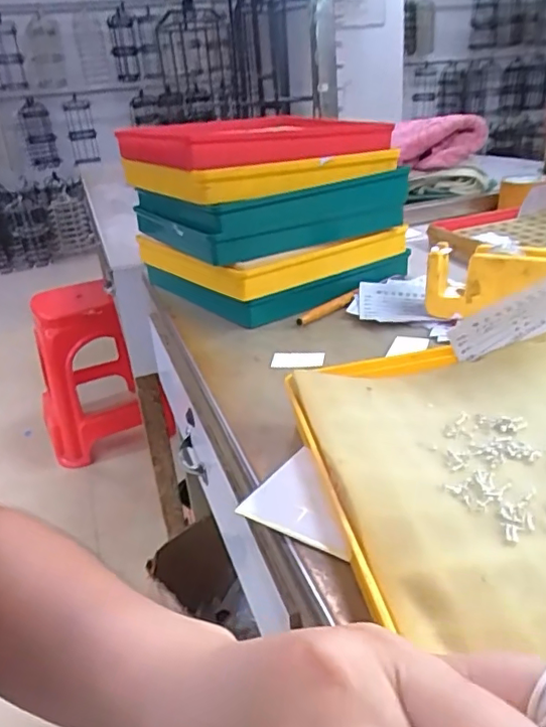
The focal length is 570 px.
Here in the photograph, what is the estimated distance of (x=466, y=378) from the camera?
17.16 inches

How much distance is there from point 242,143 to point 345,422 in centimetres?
40.0

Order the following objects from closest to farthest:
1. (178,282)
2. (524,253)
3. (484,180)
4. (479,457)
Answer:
(479,457) < (524,253) < (178,282) < (484,180)

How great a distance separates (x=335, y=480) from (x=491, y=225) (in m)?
0.69

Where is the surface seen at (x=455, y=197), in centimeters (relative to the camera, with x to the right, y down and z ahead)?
(32.9, -29.8, 102.4)

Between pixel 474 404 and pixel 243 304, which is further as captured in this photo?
pixel 243 304

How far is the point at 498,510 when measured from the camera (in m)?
0.31

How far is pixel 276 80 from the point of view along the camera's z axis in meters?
1.32

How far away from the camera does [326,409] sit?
384mm

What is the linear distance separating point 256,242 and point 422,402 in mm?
309

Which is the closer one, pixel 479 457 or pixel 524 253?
pixel 479 457

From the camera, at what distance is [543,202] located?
88.0 centimetres

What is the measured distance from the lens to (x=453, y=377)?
439mm

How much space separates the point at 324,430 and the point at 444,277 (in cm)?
32.5

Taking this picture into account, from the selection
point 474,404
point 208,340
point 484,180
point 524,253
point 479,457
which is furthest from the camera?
point 484,180

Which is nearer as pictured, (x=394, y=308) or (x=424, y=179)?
(x=394, y=308)

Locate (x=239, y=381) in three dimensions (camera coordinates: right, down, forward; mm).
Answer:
(-32, 17, 538)

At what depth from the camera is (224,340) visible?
0.63 metres

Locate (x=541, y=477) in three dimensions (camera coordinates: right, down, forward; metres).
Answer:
(0.156, 0.067, 0.331)

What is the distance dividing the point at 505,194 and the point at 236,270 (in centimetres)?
61.6

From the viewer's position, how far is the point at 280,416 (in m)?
0.46

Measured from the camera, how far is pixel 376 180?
2.231 ft
